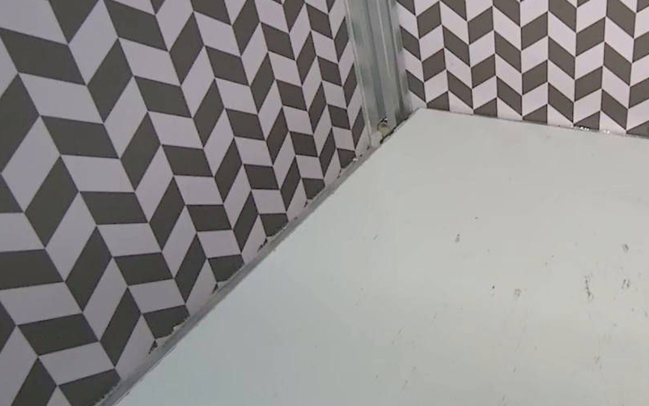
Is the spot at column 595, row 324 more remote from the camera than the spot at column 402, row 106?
Nope.
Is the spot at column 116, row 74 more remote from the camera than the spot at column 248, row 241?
Nope.
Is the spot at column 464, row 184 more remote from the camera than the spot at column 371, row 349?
Yep.
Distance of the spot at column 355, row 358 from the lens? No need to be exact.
0.30 metres.
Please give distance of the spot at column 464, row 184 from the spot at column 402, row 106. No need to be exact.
0.16 metres.
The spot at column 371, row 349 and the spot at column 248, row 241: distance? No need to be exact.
0.17 metres.
